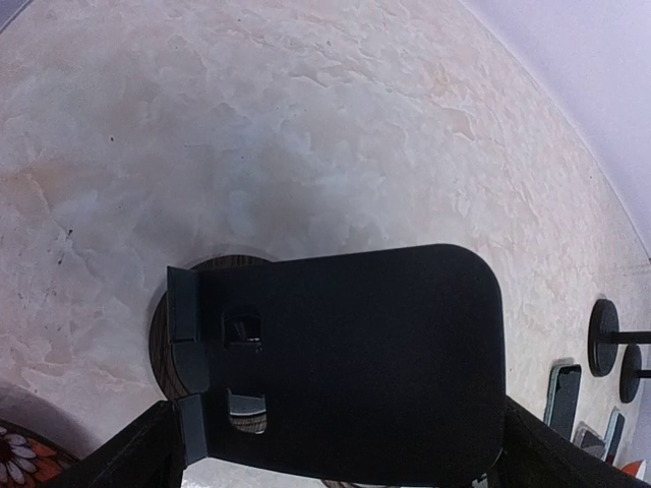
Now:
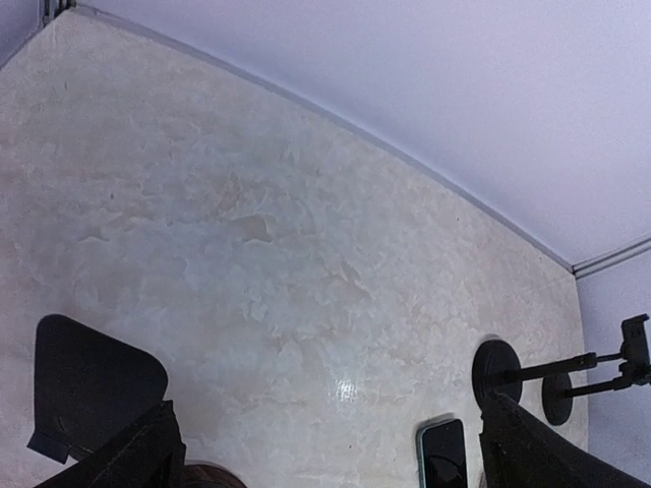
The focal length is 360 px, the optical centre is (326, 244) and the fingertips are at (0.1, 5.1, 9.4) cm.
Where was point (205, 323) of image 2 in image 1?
[420, 204]
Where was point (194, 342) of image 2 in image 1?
[408, 221]
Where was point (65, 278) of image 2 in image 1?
[271, 113]
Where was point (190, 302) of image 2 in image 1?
[408, 177]
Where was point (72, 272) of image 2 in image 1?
[281, 109]
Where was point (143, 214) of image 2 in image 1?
[363, 71]
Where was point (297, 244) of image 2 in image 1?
[492, 151]
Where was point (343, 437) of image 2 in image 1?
[508, 358]
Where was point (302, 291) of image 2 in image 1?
[495, 198]
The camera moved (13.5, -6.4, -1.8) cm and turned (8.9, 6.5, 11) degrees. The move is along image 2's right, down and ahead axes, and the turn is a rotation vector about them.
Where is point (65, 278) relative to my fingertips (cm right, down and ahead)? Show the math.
In image 1: (271, 113)
Lens distortion: too large to triangulate
Depth by eye ≈ 22.9 cm
Right of the camera ≈ -20.4 cm
Down from the camera ≈ 2.6 cm
Offset = (right, down, depth) − fingertips = (-20.4, 2.6, 22.9) − (0.1, 5.1, 9.4) = (-20.5, -2.5, 13.5) cm
Between the fingers? no
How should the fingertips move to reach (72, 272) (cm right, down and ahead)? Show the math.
In image 1: (281, 109)
Lens distortion: too large to triangulate
Depth by eye ≈ 23.4 cm
Right of the camera ≈ -20.0 cm
Down from the camera ≈ 2.2 cm
Offset = (right, down, depth) − fingertips = (-20.0, 2.2, 23.4) − (0.1, 5.1, 9.4) = (-20.1, -2.9, 14.0) cm
Between the fingers? no
